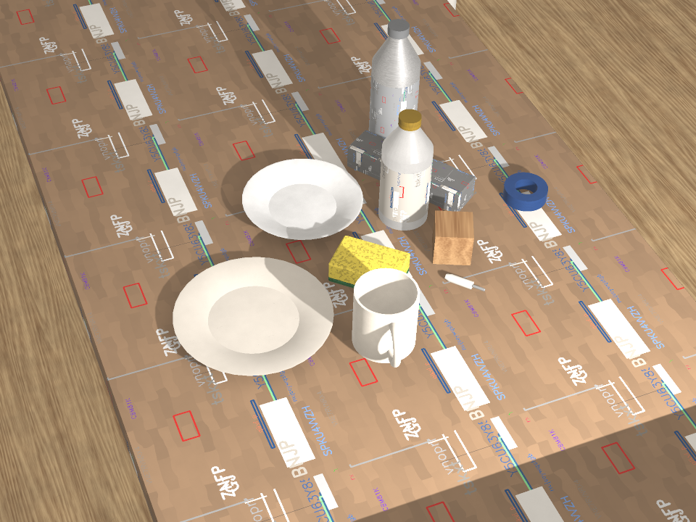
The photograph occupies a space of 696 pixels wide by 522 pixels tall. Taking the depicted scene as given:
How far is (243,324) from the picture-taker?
155.8 cm

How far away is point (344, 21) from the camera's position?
6.715 ft

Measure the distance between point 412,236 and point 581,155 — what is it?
1342mm

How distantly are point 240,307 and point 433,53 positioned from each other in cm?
63.4

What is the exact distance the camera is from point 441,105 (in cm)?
189.2

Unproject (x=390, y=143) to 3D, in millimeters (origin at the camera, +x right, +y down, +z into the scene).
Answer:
(56, -154, 1615)

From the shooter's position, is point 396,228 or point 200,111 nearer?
point 396,228

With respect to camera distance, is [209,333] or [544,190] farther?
[544,190]

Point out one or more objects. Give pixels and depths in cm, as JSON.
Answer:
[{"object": "plug", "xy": [462, 282], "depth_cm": 161.2}, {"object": "bottle", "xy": [405, 174], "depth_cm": 162.0}]

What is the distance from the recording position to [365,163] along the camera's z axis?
1759 millimetres

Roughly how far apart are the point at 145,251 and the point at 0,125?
1450mm

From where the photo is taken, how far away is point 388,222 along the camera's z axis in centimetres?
169.1

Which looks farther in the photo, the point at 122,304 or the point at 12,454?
the point at 12,454

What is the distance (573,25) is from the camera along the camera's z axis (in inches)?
130.19

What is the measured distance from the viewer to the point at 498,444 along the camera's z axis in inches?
56.65

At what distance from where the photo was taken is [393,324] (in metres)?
1.467

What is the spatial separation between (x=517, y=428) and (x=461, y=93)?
2.130 feet

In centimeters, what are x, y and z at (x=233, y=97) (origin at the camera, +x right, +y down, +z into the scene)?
(-17.6, -25.2, 189.4)
